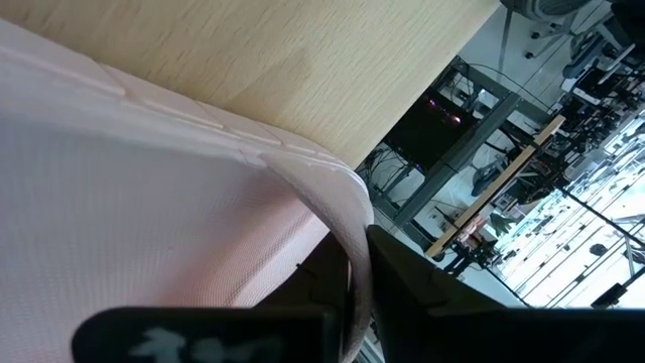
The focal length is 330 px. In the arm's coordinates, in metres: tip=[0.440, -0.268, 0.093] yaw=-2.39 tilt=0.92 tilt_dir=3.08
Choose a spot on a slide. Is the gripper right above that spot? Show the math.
Slide: pixel (347, 227)
Going straight down, the gripper lands at: (298, 183)
Gap right in the image ≈ -0.006 m (measured in the arm's xy plane; from this camera angle, the point appears right of the landing spot)
Gap up in the image ≈ 0.020 m (measured in the arm's xy plane; from this camera angle, the point appears below the landing spot)
Image right, in the arm's axes = (cos(yaw), sin(yaw)) = (cos(-2.39), sin(-2.39)) = (-0.731, -0.683)
Image up, in the arm's axes = (-sin(yaw), cos(yaw)) = (0.683, -0.731)
Move = gap right × image right + gap up × image up = -0.006 × (-0.731, -0.683) + 0.020 × (0.683, -0.731) = (0.018, -0.011) m
New position = tip + move = (0.440, -0.268) + (0.018, -0.011) = (0.458, -0.279) m
Distance to move = √(0.018² + (-0.011)²) = 0.021 m
Lined up (within 0.02 m)? 0.021 ≥ 0.02, so no
